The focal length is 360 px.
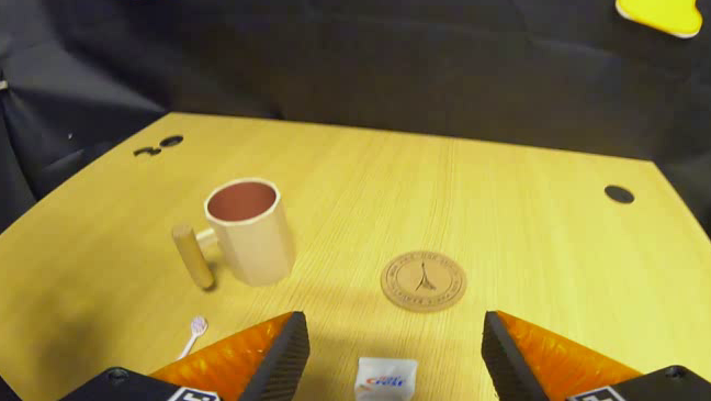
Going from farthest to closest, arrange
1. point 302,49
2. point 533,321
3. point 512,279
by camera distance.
point 302,49 → point 512,279 → point 533,321

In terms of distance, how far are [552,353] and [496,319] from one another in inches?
1.37

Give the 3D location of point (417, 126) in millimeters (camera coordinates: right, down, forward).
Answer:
(112, -151, 623)

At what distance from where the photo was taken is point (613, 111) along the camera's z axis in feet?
1.554

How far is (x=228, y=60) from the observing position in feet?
1.953

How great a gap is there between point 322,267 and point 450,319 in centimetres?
15.2

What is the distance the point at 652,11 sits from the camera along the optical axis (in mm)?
313

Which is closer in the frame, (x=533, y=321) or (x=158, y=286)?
(x=533, y=321)

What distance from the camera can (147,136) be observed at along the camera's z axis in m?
0.690

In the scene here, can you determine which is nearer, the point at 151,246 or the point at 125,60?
the point at 151,246

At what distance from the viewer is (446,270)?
373 millimetres

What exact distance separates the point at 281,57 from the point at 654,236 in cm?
68.2

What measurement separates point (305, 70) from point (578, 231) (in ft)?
1.721

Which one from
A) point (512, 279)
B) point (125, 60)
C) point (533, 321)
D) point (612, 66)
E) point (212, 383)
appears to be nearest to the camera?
point (212, 383)

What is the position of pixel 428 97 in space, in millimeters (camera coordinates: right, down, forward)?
(122, -198, 567)

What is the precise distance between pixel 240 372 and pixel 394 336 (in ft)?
0.763

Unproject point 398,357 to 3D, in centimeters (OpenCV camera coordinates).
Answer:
(3.5, 16.1, 28.8)

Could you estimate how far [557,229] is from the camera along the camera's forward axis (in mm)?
408

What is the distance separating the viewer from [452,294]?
1.127ft

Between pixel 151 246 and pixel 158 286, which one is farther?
pixel 151 246

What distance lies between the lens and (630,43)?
37.1cm

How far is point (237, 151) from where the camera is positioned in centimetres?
61.8

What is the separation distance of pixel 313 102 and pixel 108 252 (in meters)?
0.462
